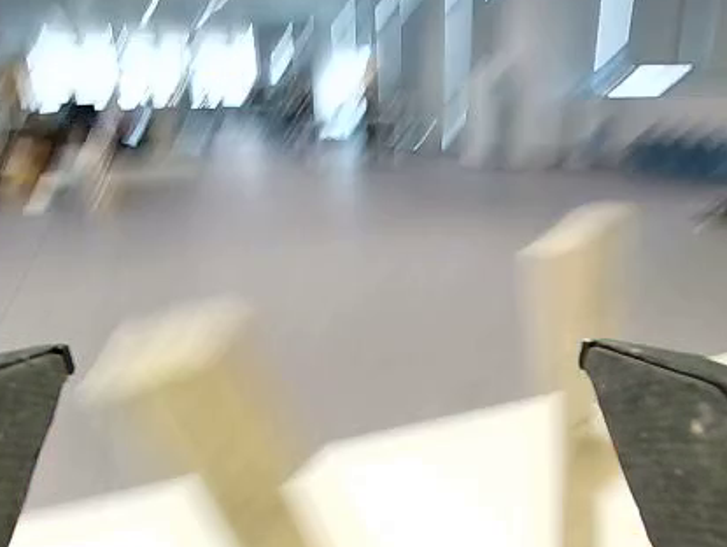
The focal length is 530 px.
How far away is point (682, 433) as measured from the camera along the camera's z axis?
0.07 m

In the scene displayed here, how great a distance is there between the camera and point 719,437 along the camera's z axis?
0.203 feet

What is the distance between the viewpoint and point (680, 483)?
68mm

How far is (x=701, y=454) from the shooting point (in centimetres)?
6.4
